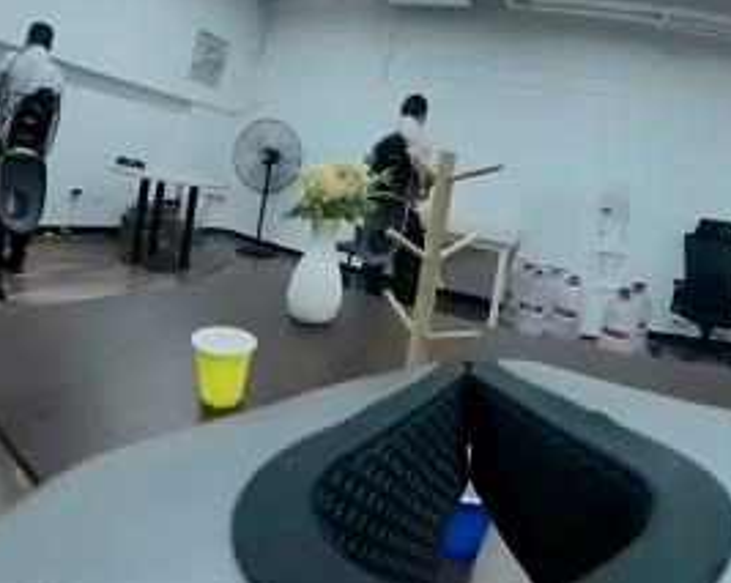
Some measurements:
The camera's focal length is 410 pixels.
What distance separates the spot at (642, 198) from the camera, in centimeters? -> about 279 cm
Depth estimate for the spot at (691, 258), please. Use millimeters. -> about 2582 mm
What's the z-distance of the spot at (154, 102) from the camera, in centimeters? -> about 353 cm
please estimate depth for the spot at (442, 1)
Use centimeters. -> about 298 cm
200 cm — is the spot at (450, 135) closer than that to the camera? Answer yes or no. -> no
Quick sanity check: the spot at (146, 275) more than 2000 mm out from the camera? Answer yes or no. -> yes
